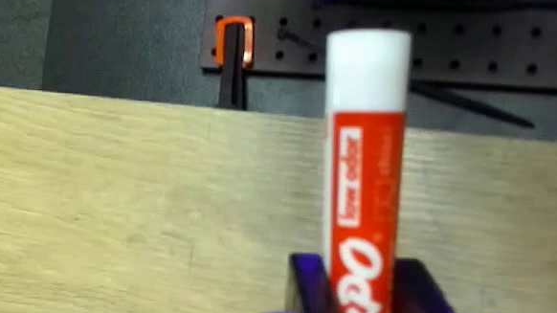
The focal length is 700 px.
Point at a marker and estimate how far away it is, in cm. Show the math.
Pixel: (366, 189)
Edges: (330, 206), (398, 210)
Span in the image = sqrt((398 - 330)**2 + (210 - 206)**2) = 68 px
Physical span ~ 1.6 cm
Distance from the camera = focal length * physical span / span in the image = 700 * 1.6 / 68 = 16.5 cm
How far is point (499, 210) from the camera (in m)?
0.34
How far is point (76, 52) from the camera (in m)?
0.57
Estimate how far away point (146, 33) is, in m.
0.56
